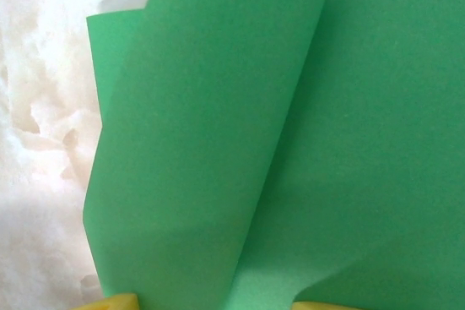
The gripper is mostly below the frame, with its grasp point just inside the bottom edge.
Q1. up or down in the cam view to aim at the thin bright green paper sheet @ 370,220
A1. up

Q2. How far to the left or right of where the gripper is pointing is the thin bright green paper sheet @ 370,220 (metres)? Round it. Leave out the unit. Use signs: + is right.
A2. 0.03

